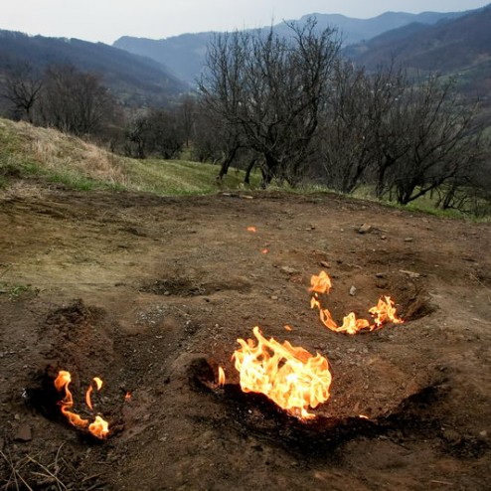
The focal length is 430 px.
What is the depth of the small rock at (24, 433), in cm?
342.5
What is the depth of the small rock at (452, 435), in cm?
379.7
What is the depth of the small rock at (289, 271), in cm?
708.6
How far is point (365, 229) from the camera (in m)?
9.148
